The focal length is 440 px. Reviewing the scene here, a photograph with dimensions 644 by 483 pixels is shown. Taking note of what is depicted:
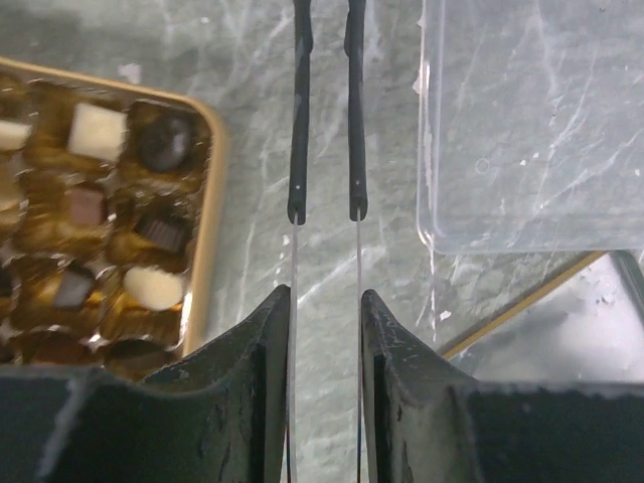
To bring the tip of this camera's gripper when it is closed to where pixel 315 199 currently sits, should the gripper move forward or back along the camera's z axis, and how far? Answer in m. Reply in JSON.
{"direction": "forward", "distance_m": 0.139}

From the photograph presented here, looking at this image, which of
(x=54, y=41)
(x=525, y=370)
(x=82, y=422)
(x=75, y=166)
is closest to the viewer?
(x=82, y=422)

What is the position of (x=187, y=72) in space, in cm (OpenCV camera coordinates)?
(-8.0, -10.1, 26.5)

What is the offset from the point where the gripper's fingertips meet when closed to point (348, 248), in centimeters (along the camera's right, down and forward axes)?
(1.6, -1.4, 14.8)

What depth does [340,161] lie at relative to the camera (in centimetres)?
28.5

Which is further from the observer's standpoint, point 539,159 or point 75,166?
point 539,159

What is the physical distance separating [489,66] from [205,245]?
0.214 metres

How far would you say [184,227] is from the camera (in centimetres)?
25.3

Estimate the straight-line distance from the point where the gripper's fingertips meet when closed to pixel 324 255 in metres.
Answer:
0.148

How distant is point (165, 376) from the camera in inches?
2.95

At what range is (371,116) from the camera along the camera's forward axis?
0.281 metres

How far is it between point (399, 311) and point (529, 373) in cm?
12.3

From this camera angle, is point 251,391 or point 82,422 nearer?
point 82,422

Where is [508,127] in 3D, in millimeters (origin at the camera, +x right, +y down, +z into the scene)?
(128, -78, 291)

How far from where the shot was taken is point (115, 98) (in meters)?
0.219

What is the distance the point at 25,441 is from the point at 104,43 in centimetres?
27.9

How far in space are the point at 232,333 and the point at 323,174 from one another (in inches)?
7.71

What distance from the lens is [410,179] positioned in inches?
11.48

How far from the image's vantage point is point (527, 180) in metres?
0.300

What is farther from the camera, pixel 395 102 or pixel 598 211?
pixel 598 211

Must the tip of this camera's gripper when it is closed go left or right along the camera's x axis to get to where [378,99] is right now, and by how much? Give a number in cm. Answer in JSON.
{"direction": "right", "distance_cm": 3.4}

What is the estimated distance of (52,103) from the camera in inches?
8.65

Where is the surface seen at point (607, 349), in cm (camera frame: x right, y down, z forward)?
(23.1, 8.8, 33.6)

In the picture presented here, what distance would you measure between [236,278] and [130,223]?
3.07 inches

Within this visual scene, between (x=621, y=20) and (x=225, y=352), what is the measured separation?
1.126ft

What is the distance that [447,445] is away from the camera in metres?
0.034

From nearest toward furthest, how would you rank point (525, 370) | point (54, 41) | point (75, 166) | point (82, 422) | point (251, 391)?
point (82, 422) → point (251, 391) → point (75, 166) → point (54, 41) → point (525, 370)
